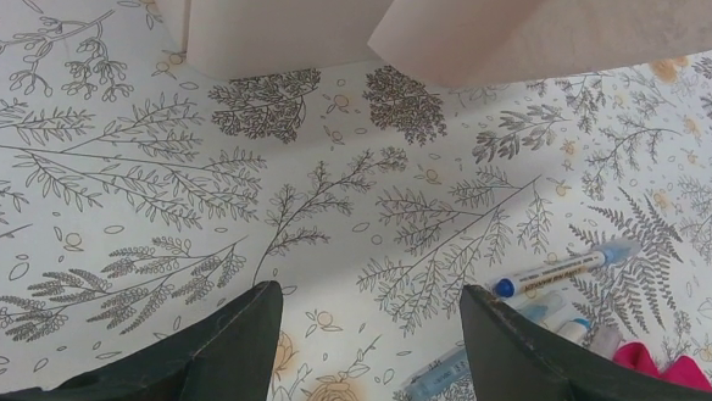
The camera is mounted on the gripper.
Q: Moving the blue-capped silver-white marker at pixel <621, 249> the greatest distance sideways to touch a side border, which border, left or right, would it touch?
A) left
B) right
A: A
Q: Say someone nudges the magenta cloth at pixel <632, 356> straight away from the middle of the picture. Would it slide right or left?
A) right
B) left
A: A
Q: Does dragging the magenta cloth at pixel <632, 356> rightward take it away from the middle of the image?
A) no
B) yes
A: B
